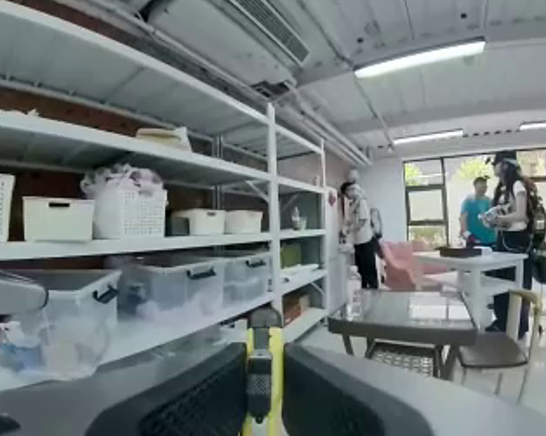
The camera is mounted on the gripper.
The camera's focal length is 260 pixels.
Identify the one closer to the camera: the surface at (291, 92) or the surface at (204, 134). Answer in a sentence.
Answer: The surface at (204, 134) is nearer.
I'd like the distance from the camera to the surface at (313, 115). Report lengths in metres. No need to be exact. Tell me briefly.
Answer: 3.3 m.
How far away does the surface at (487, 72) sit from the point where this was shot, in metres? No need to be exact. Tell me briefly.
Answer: 2.5 m or so.
